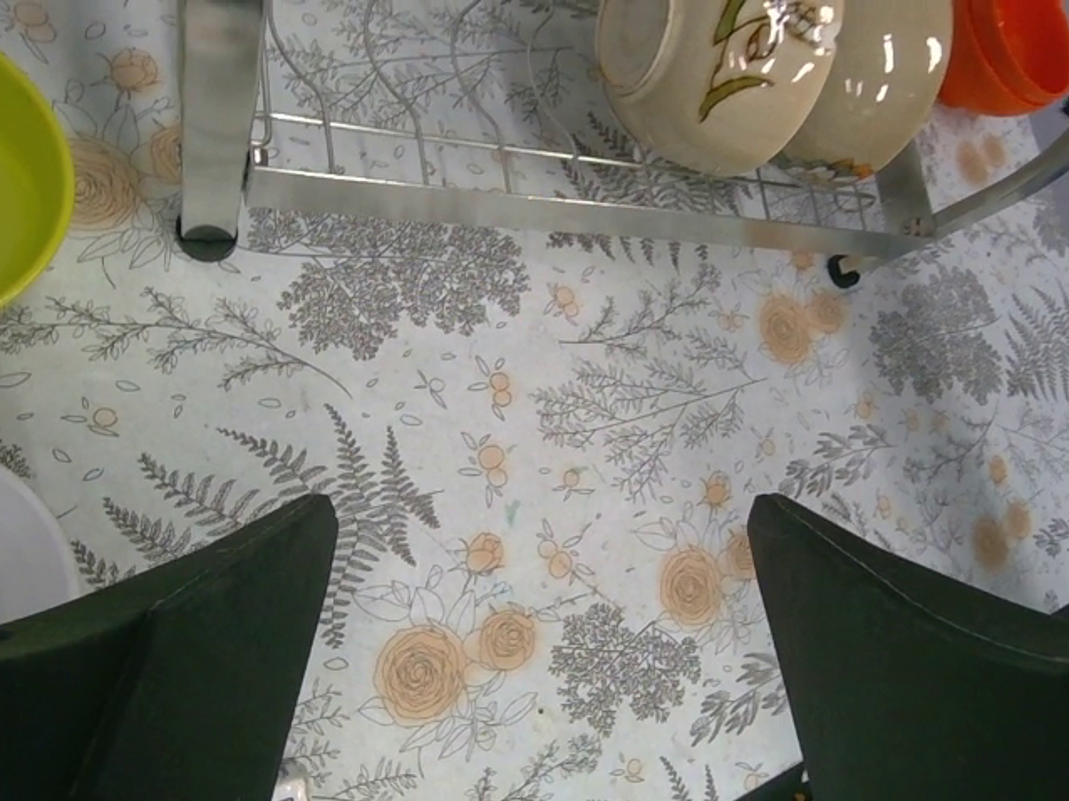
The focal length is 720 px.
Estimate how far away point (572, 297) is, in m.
0.37
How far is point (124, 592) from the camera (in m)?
0.09
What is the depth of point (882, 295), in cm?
49.2
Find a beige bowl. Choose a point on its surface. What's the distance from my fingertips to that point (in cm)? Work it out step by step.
Where the fingertips would meet: at (545, 501), depth ≈ 14.9 cm
Beige bowl: at (712, 66), depth ≈ 28.6 cm
Ahead = object depth - fingertip depth = 28.6 - 14.9 = 13.7 cm
Right of the fingertips ≈ 6.5 cm
Down from the fingertips ≈ -15.6 cm
Straight-line distance = √(ahead² + right² + down²) = √(13.7² + 6.5² + (-15.6)²) = 21.8 cm
